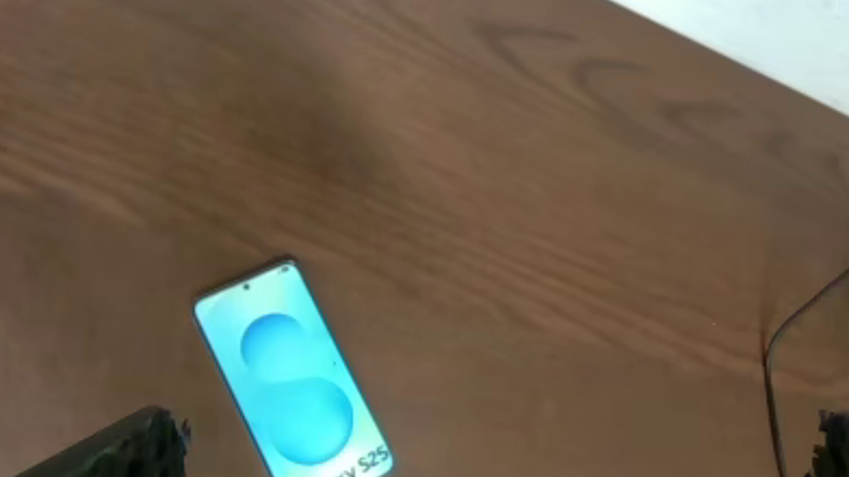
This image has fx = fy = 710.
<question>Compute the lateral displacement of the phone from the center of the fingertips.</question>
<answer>11.4 centimeters left</answer>
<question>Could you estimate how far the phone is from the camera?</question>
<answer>42.0 centimeters</answer>
